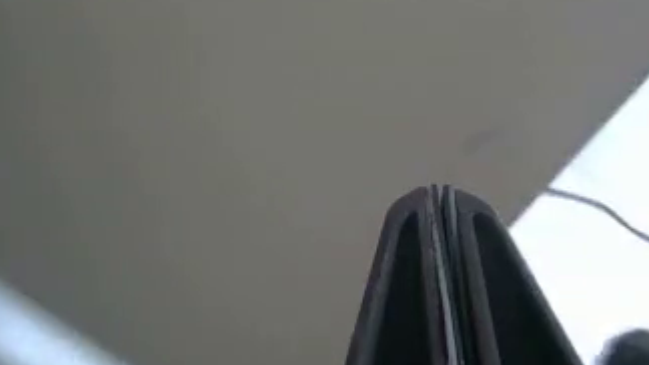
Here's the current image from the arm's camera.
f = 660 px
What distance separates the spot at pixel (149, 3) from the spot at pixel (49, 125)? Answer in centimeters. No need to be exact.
16 cm
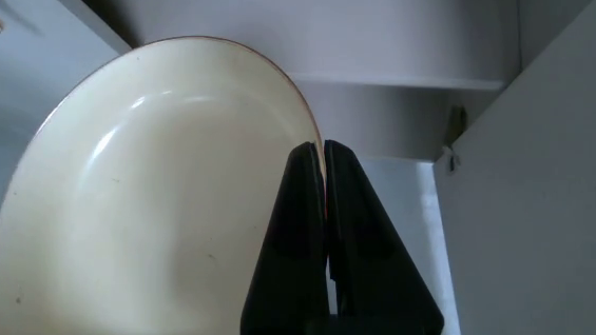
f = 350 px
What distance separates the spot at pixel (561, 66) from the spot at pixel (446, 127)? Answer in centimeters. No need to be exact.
30 cm
